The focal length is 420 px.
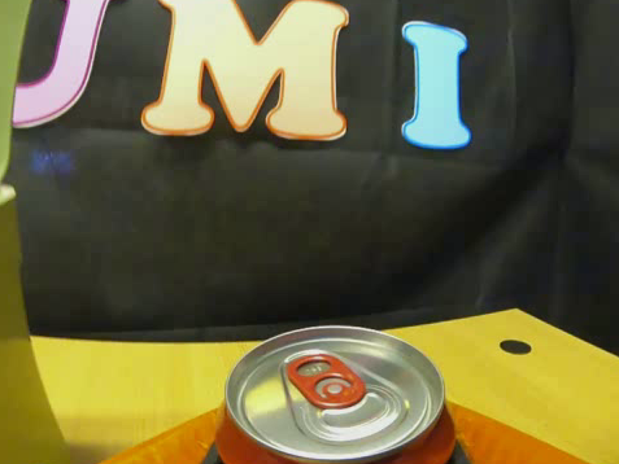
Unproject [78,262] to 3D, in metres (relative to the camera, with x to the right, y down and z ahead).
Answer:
(-0.362, 0.059, 0.570)

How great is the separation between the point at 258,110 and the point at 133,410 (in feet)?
1.648

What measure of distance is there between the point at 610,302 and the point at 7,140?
3.427ft

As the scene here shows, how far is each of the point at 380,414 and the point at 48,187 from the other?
60.8 cm

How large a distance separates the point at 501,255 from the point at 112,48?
86.0cm

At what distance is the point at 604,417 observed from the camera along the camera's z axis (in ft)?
1.137

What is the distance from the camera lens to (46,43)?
462 millimetres

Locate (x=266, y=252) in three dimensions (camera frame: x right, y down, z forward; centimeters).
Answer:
(-7.0, 3.8, 66.9)

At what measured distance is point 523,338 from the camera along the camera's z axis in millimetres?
575

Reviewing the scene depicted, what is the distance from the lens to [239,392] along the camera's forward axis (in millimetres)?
96

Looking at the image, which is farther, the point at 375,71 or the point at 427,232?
the point at 427,232

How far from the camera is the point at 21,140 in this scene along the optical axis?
1.603 ft

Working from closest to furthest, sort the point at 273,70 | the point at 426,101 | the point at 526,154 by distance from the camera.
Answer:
1. the point at 273,70
2. the point at 426,101
3. the point at 526,154

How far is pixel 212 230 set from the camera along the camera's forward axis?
2.063ft

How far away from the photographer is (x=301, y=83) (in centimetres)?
62.1

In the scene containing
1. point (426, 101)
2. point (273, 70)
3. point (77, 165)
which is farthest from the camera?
point (426, 101)

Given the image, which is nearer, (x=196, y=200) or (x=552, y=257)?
(x=196, y=200)

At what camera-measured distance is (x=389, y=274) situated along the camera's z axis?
76.1 centimetres

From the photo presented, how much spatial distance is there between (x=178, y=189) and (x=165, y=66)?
8.39 inches

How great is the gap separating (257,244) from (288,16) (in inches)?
17.15

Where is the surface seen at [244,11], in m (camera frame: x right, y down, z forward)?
(-0.113, -0.403, 0.571)

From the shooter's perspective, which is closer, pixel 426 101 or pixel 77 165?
pixel 77 165

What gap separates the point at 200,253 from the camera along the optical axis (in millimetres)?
633
